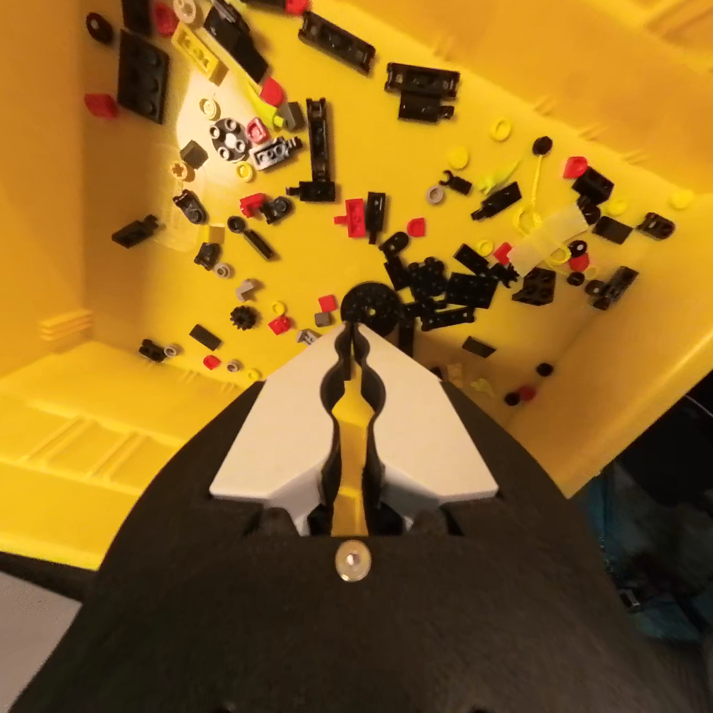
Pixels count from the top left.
closer one? point (212, 4) / point (660, 231) -> Point (212, 4)
Camera-to-point (676, 664) range? (Unit: centimetres) -> 19.6 cm
Is it point (587, 586) or point (399, 392) that's closer to the camera? -> Point (587, 586)
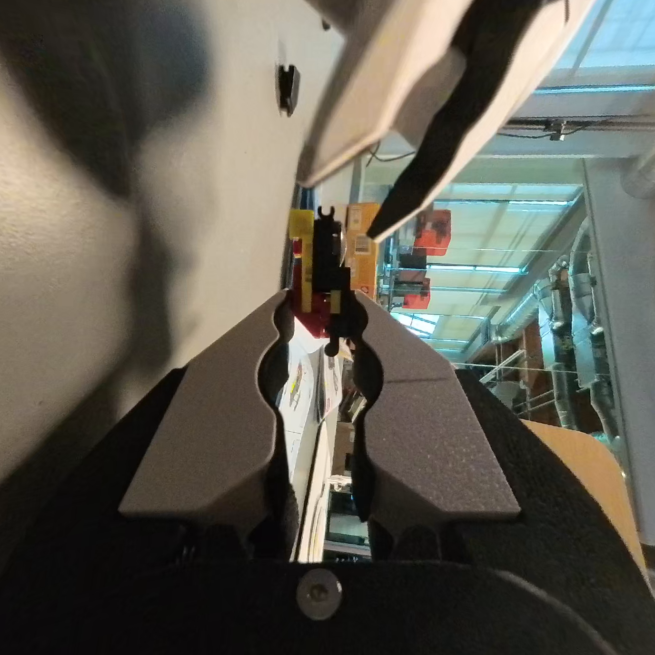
closer one? point (245, 296) / point (95, 333) -> Point (95, 333)
Camera-to-point (81, 344) range? (Unit: centimetres) -> 8.5 cm
Is it point (26, 137) or point (352, 418) that's closer to the camera? -> Point (26, 137)
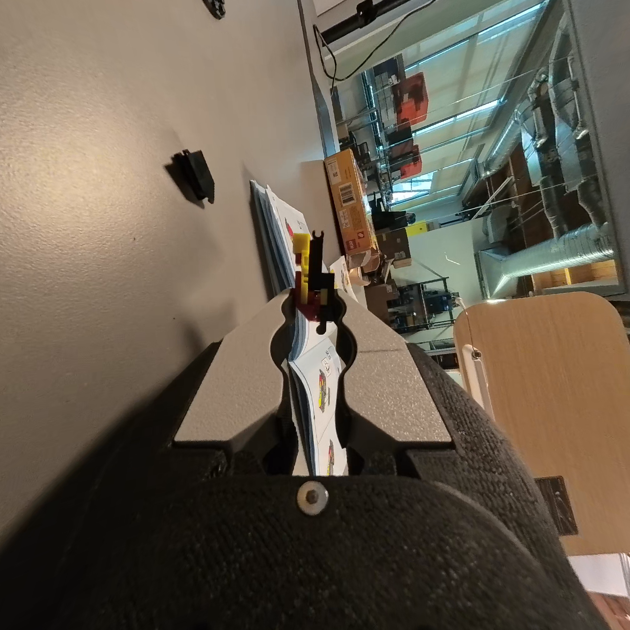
closer one? point (178, 42) / point (136, 155) -> Point (136, 155)
Camera-to-point (85, 368) range? (Unit: centimetres) -> 7.8 cm
Is it point (278, 53) or point (517, 16) that's closer to the camera? -> Point (278, 53)
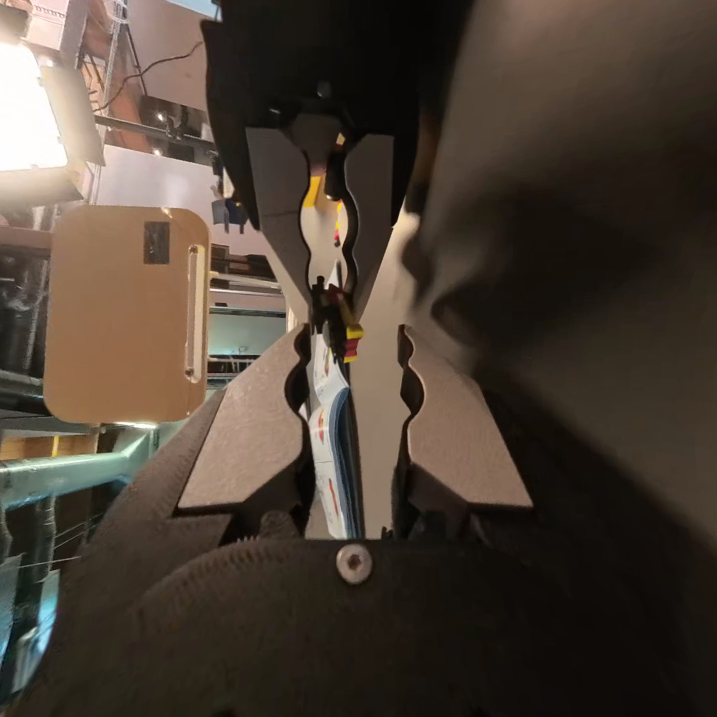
closer one? point (651, 360) / point (47, 255) -> Point (651, 360)
Camera-to-point (316, 316) range? (Unit: centimetres) -> 16.4 cm
Is it point (20, 354) or point (618, 213) that's closer to the camera? -> Point (618, 213)
